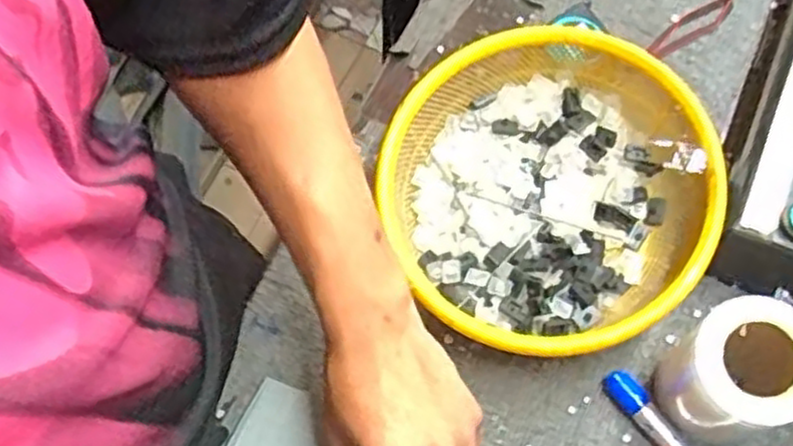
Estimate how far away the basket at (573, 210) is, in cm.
55.0
